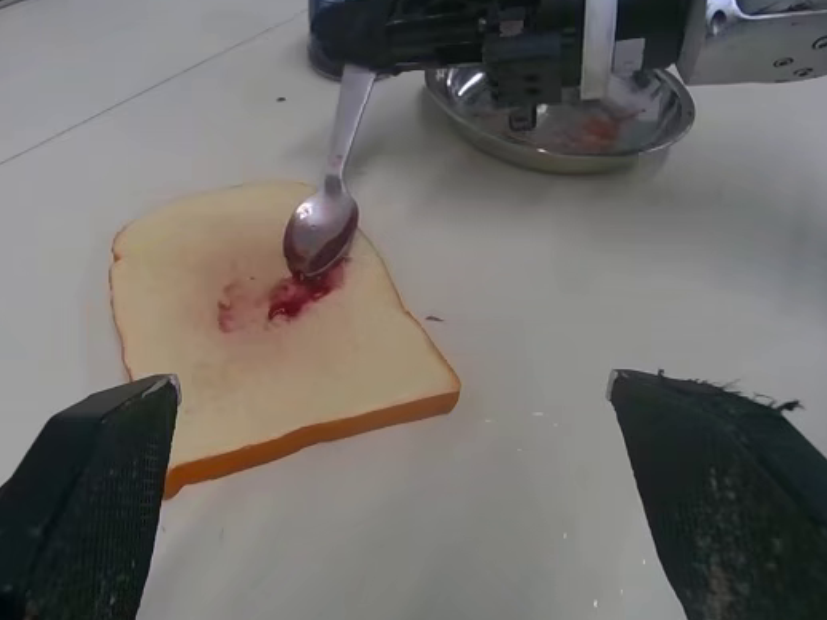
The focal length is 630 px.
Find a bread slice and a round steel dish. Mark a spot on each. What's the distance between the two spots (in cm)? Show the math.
Bread slice: pixel (286, 366), depth ~ 20.9 cm
Round steel dish: pixel (644, 114), depth ~ 33.2 cm
Difference in the image plane ~ 22.1 cm
Depth difference = 33.2 - 20.9 = 12.3 cm
Distance = sqrt(difference in the image plane**2 + depth difference**2) = sqrt(22.1**2 + 12.3**2) = 25.3 cm
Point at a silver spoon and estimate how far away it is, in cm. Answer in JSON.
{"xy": [324, 221], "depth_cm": 24.2}
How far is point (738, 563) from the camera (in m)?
0.07
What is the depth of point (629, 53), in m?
0.23
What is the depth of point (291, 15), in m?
0.43
